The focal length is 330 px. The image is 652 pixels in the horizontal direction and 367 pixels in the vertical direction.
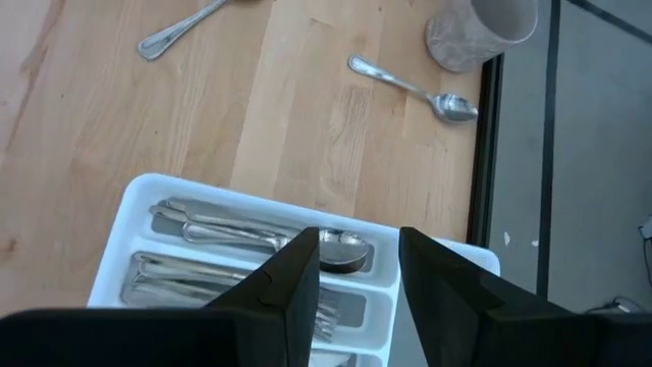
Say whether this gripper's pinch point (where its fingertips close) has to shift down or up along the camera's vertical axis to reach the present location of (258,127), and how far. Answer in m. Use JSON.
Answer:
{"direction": "up", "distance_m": 0.082}

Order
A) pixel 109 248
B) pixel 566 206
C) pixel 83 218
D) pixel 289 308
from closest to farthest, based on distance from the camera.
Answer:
pixel 289 308 < pixel 109 248 < pixel 83 218 < pixel 566 206

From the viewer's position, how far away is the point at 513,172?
1.602 meters

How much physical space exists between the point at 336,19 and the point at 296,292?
41.4 centimetres

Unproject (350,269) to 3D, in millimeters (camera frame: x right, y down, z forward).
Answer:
(24, 85, 335)

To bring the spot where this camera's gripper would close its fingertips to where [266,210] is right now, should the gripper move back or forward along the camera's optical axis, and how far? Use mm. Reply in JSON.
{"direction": "forward", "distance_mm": 202}

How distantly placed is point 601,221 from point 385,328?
1998 millimetres

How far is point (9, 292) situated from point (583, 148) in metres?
2.261

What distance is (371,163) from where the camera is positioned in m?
0.399

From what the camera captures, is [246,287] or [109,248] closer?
[246,287]

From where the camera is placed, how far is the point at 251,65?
14.49 inches

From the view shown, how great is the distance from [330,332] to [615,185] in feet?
7.210

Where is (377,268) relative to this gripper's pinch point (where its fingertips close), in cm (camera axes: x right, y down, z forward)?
(4.3, 7.0, 24.4)

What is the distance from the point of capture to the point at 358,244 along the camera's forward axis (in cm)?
33.3

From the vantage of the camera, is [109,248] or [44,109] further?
[44,109]

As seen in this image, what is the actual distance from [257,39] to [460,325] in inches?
14.96

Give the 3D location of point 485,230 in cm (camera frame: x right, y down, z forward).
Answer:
(20.0, 5.6, 41.6)

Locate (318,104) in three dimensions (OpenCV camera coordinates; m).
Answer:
(-0.010, -0.096, 0.388)

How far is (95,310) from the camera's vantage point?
3.4 centimetres

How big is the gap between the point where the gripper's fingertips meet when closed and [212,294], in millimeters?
247

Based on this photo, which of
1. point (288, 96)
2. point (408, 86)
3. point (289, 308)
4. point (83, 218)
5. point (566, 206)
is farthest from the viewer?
point (566, 206)

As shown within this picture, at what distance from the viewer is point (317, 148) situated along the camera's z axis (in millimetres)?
380

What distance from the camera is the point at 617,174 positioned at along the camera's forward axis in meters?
1.838

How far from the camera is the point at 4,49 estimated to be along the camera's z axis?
0.298m

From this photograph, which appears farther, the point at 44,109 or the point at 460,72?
the point at 460,72

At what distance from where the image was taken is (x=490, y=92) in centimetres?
45.1

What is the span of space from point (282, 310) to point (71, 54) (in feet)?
1.247
